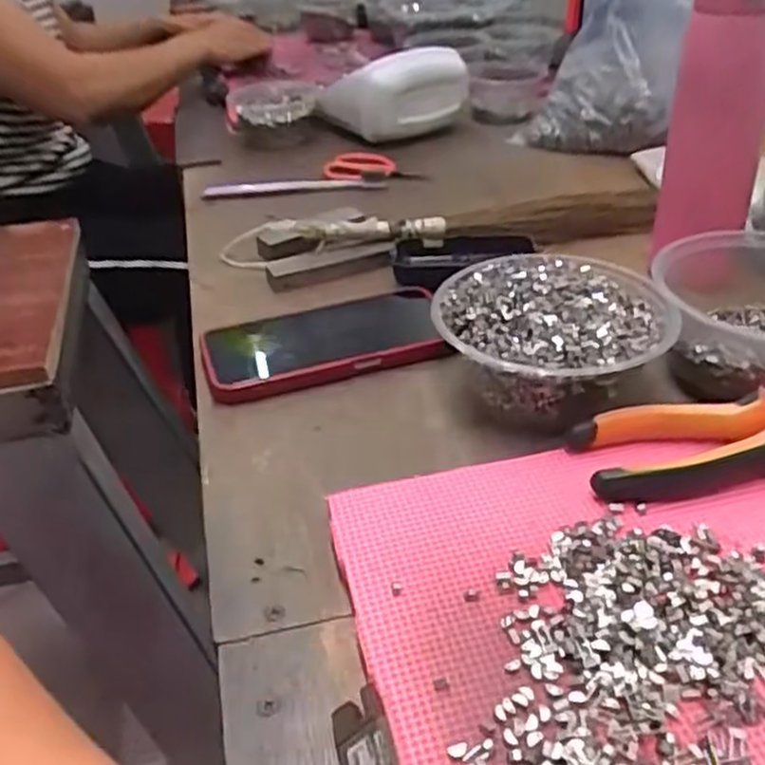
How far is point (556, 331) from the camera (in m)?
0.420
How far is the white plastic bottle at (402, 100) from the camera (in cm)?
89.5
